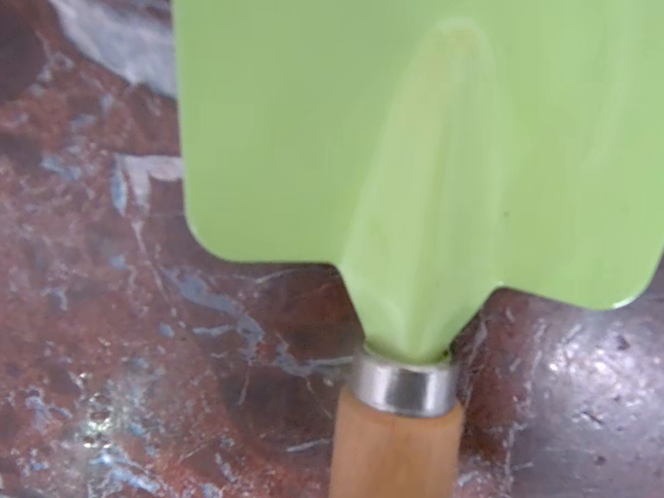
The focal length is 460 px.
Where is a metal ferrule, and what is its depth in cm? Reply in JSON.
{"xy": [405, 389], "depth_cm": 7.2}
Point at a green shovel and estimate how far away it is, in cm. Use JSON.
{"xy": [460, 79], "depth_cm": 6.3}
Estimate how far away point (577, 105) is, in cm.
6.4
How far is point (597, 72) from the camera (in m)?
0.062
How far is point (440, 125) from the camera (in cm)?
6.5
